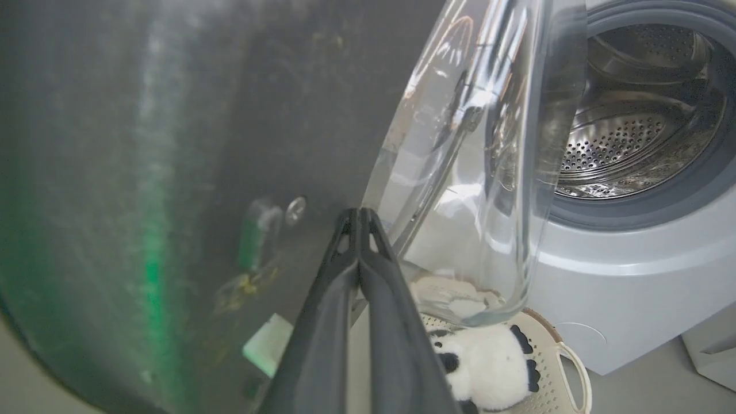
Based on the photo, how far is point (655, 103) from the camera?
0.628 m

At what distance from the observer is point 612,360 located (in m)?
0.553

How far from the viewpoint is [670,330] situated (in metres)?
0.467

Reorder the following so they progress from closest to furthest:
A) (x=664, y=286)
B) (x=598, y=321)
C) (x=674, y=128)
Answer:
(x=664, y=286) < (x=598, y=321) < (x=674, y=128)

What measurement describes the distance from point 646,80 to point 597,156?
20.3cm

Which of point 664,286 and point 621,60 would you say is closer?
point 664,286

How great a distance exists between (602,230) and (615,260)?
6.4 cm

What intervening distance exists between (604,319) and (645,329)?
68mm

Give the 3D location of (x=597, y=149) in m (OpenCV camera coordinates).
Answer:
(0.614, -0.130, 0.723)

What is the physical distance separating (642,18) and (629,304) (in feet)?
1.512

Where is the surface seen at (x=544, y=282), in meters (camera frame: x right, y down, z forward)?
(0.348, 0.161, 0.536)

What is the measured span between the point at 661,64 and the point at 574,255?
45.6 centimetres

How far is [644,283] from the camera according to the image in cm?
45.0

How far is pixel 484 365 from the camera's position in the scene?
0.469 metres

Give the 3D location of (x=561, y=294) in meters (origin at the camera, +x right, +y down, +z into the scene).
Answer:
(0.380, 0.185, 0.532)

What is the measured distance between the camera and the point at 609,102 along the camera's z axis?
66.9 centimetres

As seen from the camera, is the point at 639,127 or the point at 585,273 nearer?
the point at 585,273

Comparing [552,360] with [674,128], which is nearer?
[552,360]

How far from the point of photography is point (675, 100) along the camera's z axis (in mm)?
606

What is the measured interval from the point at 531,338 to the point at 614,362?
0.726ft

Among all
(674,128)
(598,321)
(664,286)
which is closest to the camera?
(664,286)

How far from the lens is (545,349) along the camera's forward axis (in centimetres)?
49.8

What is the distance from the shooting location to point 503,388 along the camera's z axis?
45.7cm
